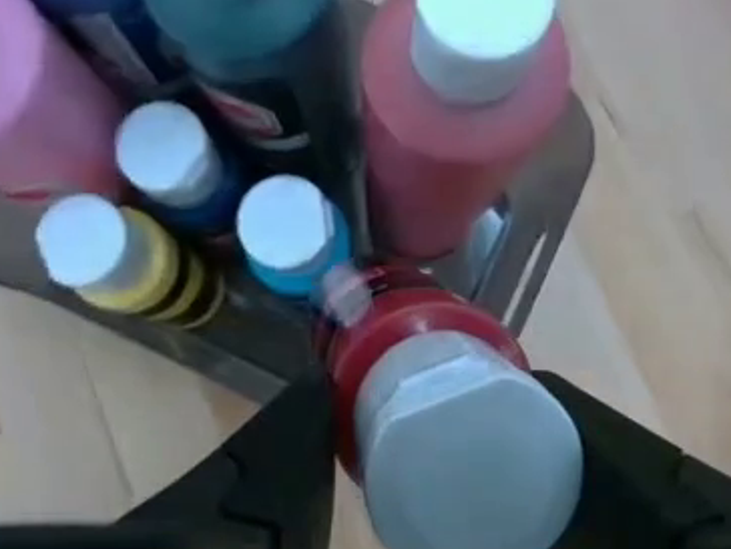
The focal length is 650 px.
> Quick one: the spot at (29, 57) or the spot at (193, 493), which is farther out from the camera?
the spot at (29, 57)
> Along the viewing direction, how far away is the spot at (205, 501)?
0.063 meters
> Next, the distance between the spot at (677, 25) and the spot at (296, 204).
0.218 meters
